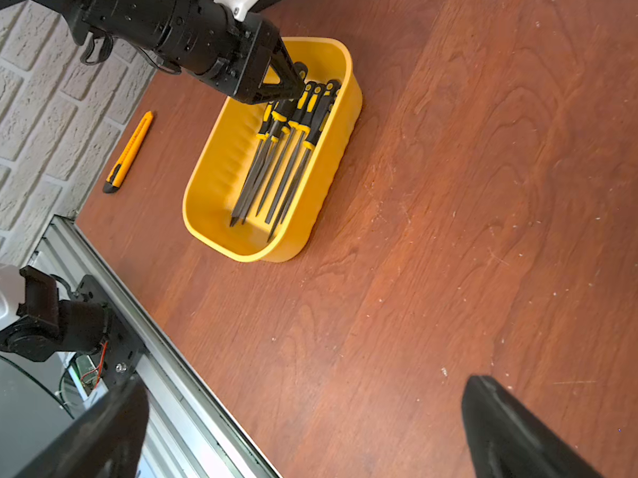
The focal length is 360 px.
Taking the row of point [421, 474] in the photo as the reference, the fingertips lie above it.
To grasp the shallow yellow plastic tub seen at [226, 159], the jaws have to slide left.
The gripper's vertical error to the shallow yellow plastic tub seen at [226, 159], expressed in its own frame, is 0.079 meters down.
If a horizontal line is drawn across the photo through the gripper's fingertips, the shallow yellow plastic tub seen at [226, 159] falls above it.
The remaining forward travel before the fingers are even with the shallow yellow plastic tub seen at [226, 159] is 0.375 meters.
